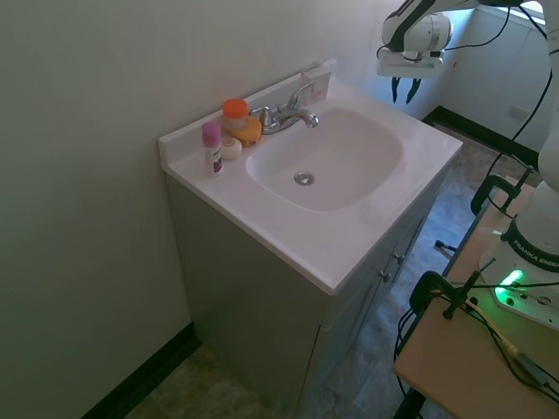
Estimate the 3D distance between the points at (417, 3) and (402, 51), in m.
0.15
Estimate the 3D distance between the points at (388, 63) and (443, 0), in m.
0.35
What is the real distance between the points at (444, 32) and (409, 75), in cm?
21.5
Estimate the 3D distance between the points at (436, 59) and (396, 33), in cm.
23.7
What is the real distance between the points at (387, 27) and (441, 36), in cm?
13.9
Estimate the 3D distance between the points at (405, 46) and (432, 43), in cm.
7.2
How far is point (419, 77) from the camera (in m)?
1.21
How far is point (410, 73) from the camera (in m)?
1.20
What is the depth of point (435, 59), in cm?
115.4
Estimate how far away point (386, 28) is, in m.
1.00
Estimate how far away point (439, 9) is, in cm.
85.8
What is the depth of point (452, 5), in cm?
83.8
